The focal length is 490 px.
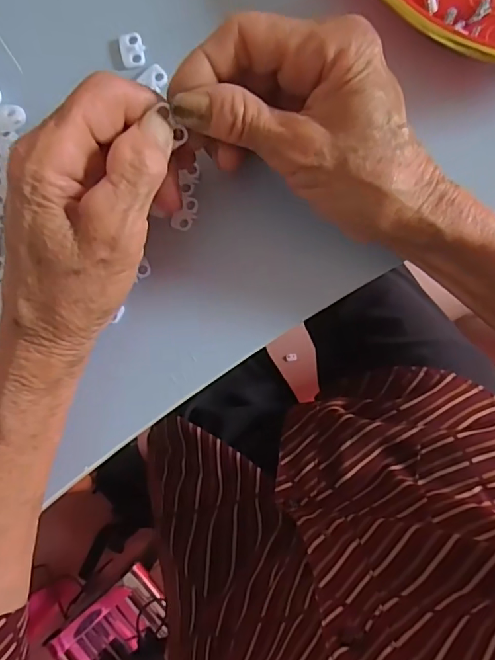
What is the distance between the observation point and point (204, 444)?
1.457ft

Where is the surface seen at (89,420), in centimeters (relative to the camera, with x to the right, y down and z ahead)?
(-8.1, 4.6, 25.3)

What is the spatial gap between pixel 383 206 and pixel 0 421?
18.0 centimetres

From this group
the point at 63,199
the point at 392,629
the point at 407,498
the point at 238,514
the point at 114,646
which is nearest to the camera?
the point at 63,199

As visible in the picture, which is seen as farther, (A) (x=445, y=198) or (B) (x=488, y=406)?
(B) (x=488, y=406)

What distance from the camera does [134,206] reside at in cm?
18.8

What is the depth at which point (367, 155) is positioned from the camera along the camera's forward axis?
190 millimetres

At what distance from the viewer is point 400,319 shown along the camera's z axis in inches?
17.24

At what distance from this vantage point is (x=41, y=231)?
18.4 centimetres

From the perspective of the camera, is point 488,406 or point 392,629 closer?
point 392,629

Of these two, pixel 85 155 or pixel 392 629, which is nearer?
pixel 85 155

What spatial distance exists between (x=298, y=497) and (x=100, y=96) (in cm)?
31.0

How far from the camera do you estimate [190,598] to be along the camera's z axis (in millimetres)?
378

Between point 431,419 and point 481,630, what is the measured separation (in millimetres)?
200

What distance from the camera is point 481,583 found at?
0.260m

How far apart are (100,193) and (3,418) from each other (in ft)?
0.335

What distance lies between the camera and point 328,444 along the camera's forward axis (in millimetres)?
398

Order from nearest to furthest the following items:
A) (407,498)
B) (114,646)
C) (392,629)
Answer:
(392,629) < (407,498) < (114,646)

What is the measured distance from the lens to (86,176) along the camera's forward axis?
0.196 meters

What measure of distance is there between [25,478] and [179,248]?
5.27 inches

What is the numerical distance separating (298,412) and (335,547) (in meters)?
0.152

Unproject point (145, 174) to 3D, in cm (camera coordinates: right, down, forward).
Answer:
(-3.9, -6.0, 19.1)

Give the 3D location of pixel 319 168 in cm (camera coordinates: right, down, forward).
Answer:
(2.8, -6.3, 19.4)
